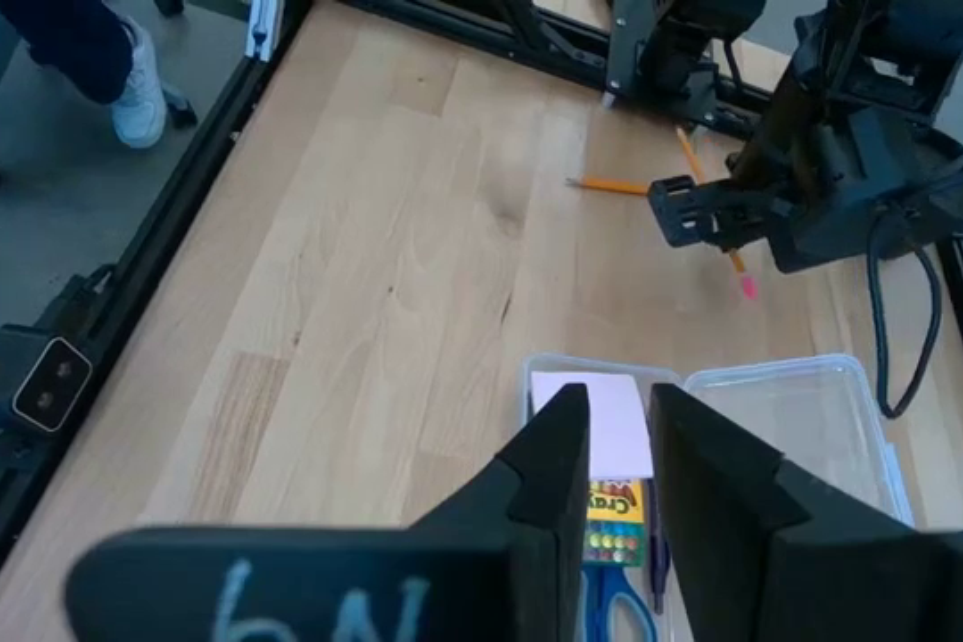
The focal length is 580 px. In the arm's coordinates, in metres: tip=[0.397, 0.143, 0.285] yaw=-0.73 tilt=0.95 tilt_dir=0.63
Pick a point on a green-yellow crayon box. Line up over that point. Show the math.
Green-yellow crayon box: at (610, 509)
Where the gripper would land: (441, 592)
Error right in the image ≈ 0.096 m
Error up in the image ≈ 0.047 m
Image right, in the arm's axes = (cos(yaw), sin(yaw)) = (cos(-0.73), sin(-0.73)) = (0.745, -0.667)
Image up, in the arm's axes = (-sin(yaw), cos(yaw)) = (0.667, 0.745)
Move = error right · image right + error up · image up = 0.096 · (0.745, -0.667) + 0.047 · (0.667, 0.745) = (0.103, -0.029) m
New position = tip + move = (0.397, 0.143) + (0.103, -0.029) = (0.500, 0.114) m
Length of the move = √(0.103² + (-0.029)²) = 0.107 m
Lined up before the move (within 0.02 m)? 0.107 ≥ 0.02, so no
